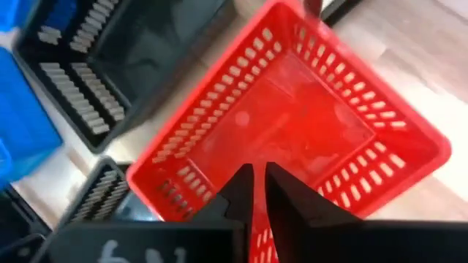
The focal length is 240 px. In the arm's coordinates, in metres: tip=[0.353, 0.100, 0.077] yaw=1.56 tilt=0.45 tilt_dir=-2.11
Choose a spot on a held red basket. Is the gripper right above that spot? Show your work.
Held red basket: pixel (293, 139)
Going straight down, the gripper lands at: (289, 142)
Gap right in the image ≈ 0.003 m
Gap up in the image ≈ 0.003 m
Image right, in the arm's axes = (cos(yaw), sin(yaw)) = (cos(1.56), sin(1.56)) = (0.011, 1.000)
Image up, in the arm's axes = (-sin(yaw), cos(yaw)) = (-1.000, 0.011)
Move = gap right × image right + gap up × image up = 0.003 × (0.011, 1.000) + 0.003 × (-1.000, 0.011) = (-0.003, 0.003) m
Goal = tip + move = (0.353, 0.100) + (-0.003, 0.003) = (0.350, 0.103) m
Distance to move = √((-0.003)² + 0.003²) = 0.004 m
Lined up (within 0.02 m)? 0.004 < 0.02, so yes
